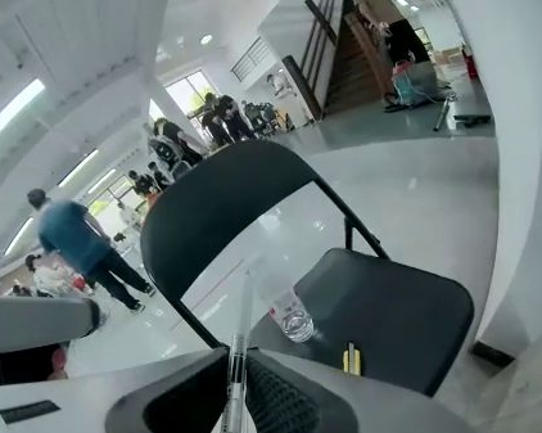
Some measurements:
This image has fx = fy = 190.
> Check whether the distance from the camera to the yellow pen at pixel (352,360) is below 0.4 m. (Y/N)
Y.
> Report the depth value at the hall at pixel (84,244). Use a full sentence.
In camera coordinates, the hall at pixel (84,244) has a depth of 1.39 m.
> Which is nearer to the camera, would you say: the surface at (326,84) or the bottle at pixel (292,316)? Use a full sentence.
Looking at the surface at (326,84) and the bottle at pixel (292,316), the camera sits closer to the bottle at pixel (292,316).
> what is distance between the yellow pen at pixel (352,360) and the bottle at pixel (292,316)
Use a full sentence.
The distance separating the yellow pen at pixel (352,360) and the bottle at pixel (292,316) is roughly 0.13 m.
> Which of these is closer to the viewer: the surface at (76,189) or the surface at (400,189)? Use a full sentence.
The surface at (76,189) and the surface at (400,189) differ in depth, and the closer of them is the surface at (400,189).
> Range to the surface at (347,168)? Tell me briefly.
The surface at (347,168) sits 1.87 m from the camera.
> Need depth of the surface at (147,117) from the camera. Use a full sentence.
Seen from the camera, the surface at (147,117) lies at a depth of 3.29 m.
> Quick one: depth of the surface at (320,215)? Use a full sentence.
Measured from the camera, the surface at (320,215) is 1.69 m away.
